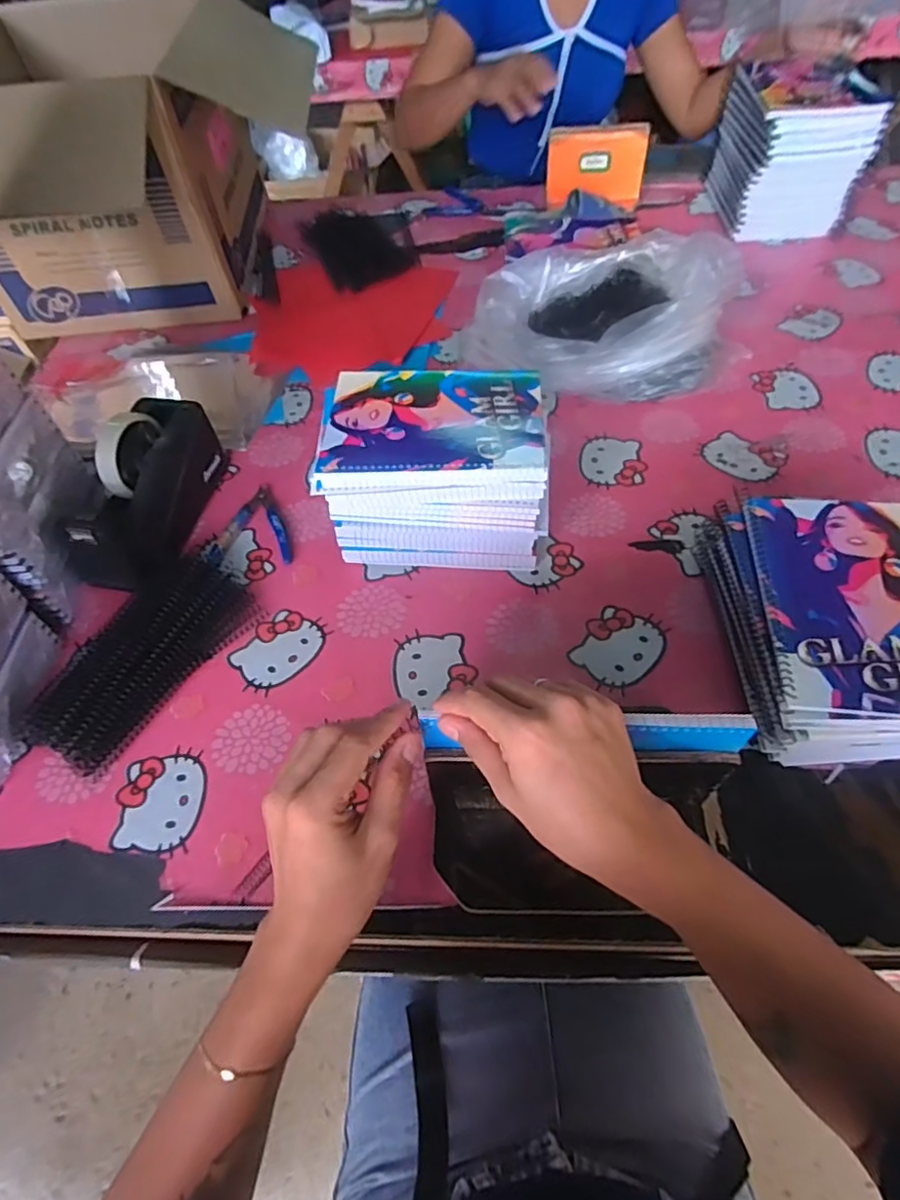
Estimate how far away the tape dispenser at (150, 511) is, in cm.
63.5
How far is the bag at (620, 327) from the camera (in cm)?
76.2
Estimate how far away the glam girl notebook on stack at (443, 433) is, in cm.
56.0
